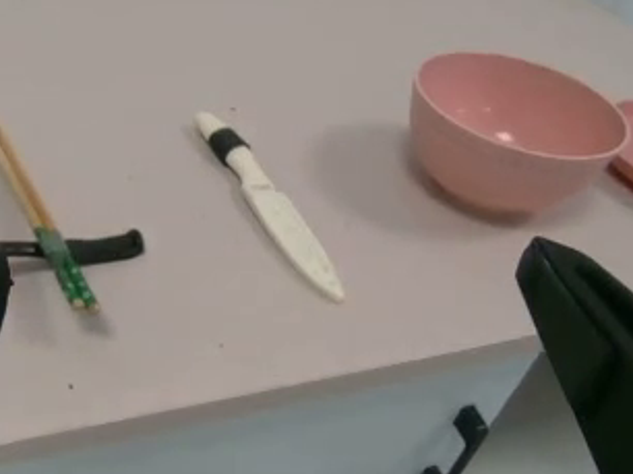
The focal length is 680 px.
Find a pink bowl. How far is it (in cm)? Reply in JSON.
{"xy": [493, 110], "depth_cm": 53.3}
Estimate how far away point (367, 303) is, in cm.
40.3
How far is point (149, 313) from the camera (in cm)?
37.5
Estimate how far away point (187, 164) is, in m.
0.49
